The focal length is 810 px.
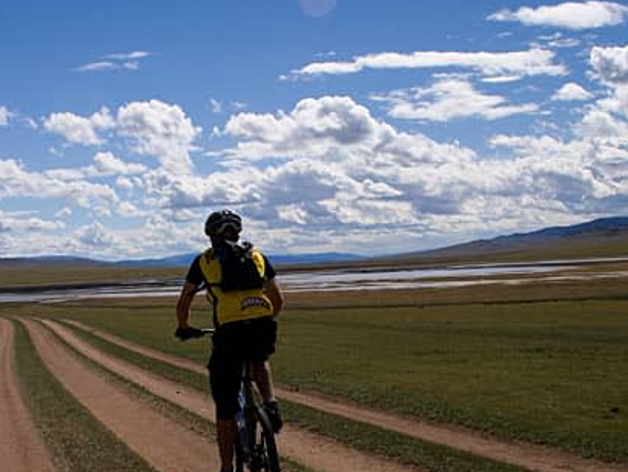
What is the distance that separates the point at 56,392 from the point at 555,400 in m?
11.1

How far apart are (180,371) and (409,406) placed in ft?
30.1

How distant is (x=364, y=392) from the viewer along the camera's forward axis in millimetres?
18599

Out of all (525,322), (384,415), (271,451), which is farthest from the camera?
(525,322)

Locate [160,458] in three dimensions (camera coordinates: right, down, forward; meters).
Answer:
(-2.23, 3.25, 11.47)

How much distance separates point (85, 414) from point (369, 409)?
574cm

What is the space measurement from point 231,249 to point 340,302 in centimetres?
6493

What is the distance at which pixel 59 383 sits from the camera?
20.5 m

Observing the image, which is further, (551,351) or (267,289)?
(551,351)

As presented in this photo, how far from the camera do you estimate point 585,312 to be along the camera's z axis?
145 feet

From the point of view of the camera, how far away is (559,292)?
6798 centimetres

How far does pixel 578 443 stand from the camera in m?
12.9

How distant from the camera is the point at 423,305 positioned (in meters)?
61.1

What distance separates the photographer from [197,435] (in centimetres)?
1332

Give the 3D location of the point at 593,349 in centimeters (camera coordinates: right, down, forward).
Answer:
(848, 353, 2616)

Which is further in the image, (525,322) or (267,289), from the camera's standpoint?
(525,322)

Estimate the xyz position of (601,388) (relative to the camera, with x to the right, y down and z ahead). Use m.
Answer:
(6.16, 3.33, 18.45)

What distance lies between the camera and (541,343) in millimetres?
28819

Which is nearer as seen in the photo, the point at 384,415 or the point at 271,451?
the point at 271,451

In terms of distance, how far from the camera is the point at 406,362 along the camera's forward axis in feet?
81.2

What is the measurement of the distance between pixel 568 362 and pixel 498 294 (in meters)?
48.9

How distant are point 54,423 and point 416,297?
60.1 m

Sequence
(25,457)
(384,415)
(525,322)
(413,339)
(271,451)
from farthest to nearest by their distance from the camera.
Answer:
(525,322) → (413,339) → (384,415) → (25,457) → (271,451)
